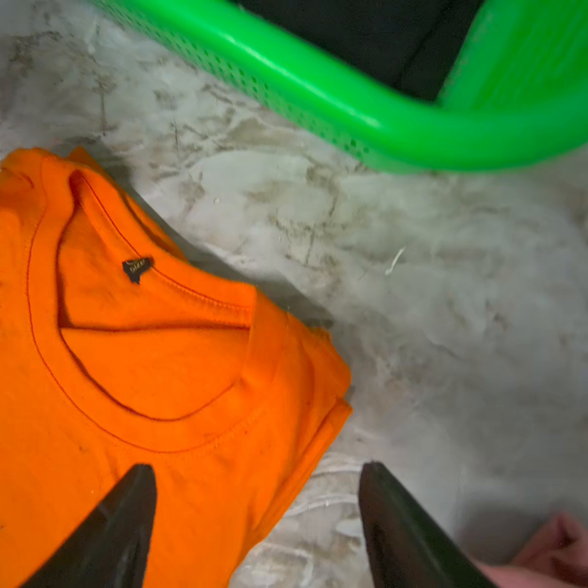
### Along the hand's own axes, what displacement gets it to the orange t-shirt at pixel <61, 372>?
Left 116 millimetres, down 37 millimetres, forward 88 millimetres.

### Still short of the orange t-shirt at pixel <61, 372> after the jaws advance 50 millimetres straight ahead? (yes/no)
Yes.

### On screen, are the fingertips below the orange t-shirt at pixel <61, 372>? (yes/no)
Yes.

